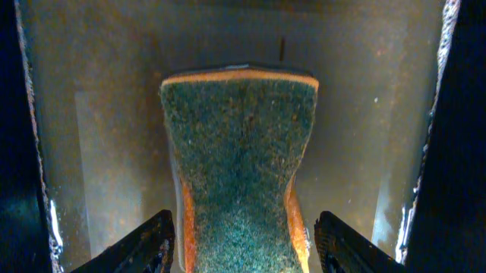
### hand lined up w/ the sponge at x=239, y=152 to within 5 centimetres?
Yes

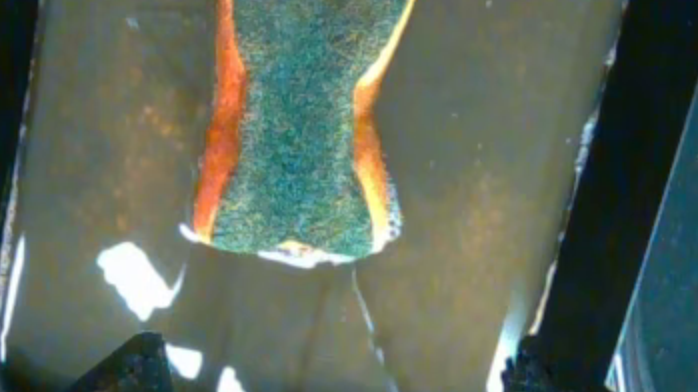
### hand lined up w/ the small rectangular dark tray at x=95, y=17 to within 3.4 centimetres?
No

